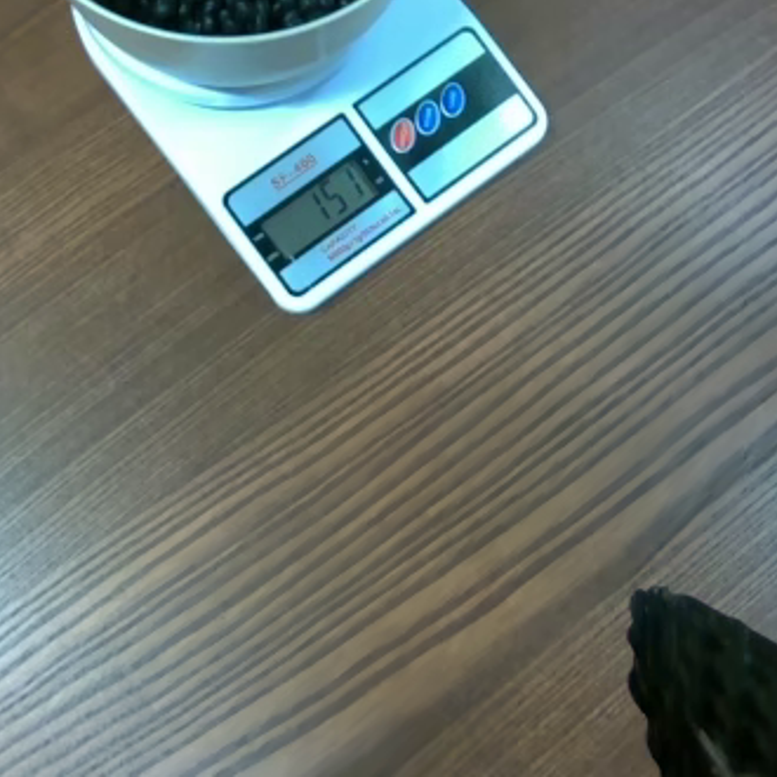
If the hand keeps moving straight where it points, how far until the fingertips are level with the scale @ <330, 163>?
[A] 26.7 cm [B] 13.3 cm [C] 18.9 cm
A
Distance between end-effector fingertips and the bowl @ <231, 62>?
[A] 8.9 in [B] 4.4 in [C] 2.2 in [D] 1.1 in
A
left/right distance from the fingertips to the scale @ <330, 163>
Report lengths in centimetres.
1.5 cm right
